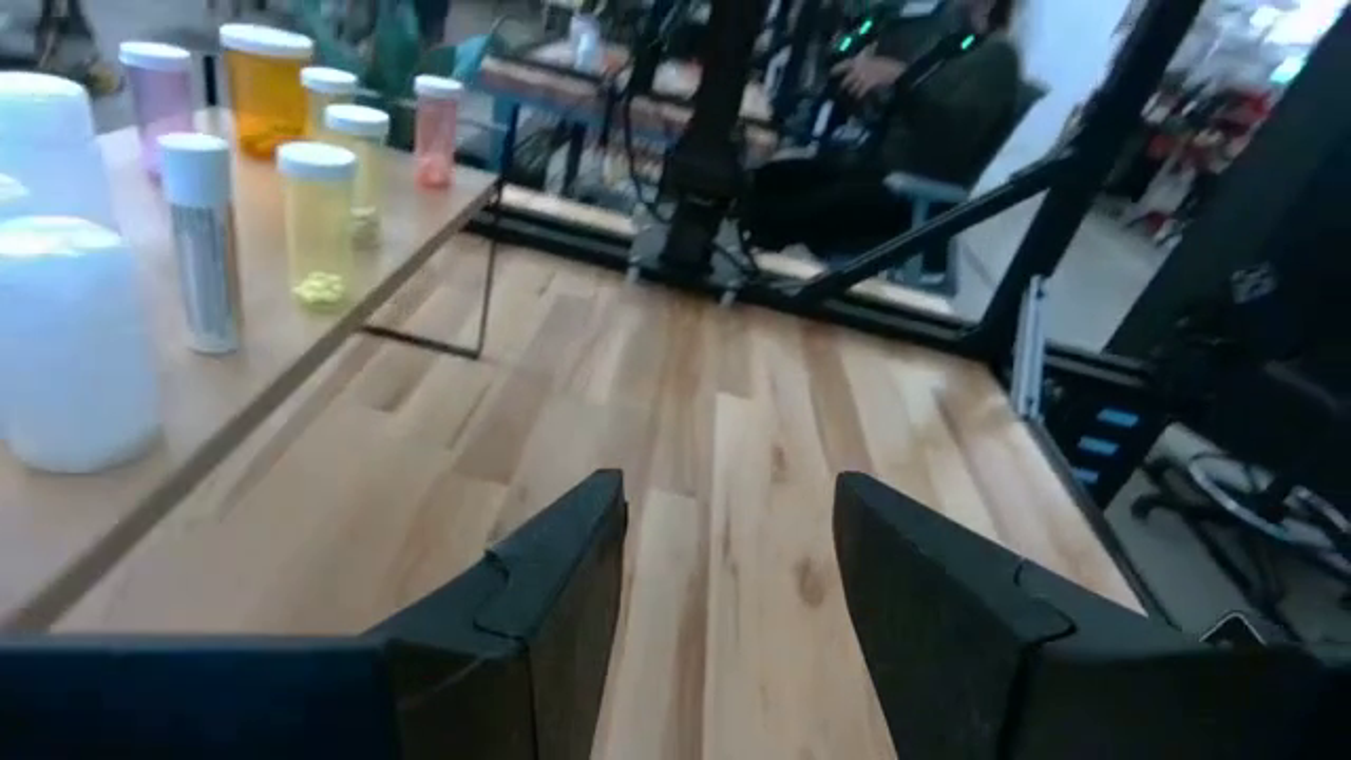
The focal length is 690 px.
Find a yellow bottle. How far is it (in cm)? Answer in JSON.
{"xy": [317, 165], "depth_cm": 25.7}
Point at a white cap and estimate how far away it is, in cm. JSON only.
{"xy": [250, 39], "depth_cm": 37.5}
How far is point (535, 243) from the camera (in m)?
0.768
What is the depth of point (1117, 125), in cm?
65.3
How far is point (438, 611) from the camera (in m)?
0.062
